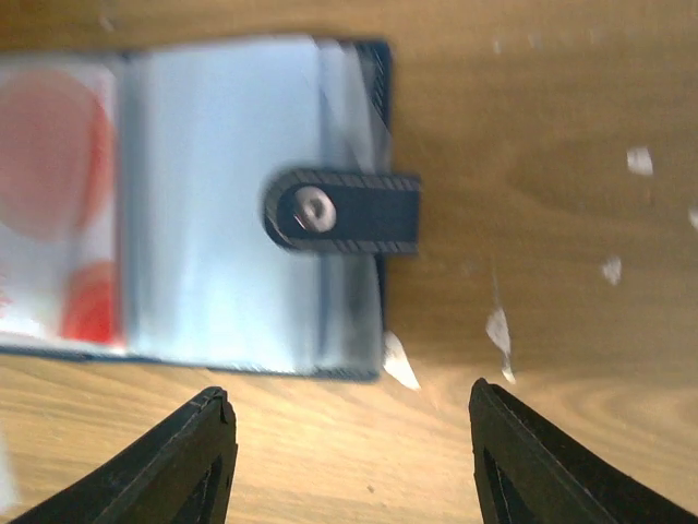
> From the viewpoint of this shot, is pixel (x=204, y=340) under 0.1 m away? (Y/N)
N
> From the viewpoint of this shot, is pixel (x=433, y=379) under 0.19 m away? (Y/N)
Y
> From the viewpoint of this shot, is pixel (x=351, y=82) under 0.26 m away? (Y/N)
Y
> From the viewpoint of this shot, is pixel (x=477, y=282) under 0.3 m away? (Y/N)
Y
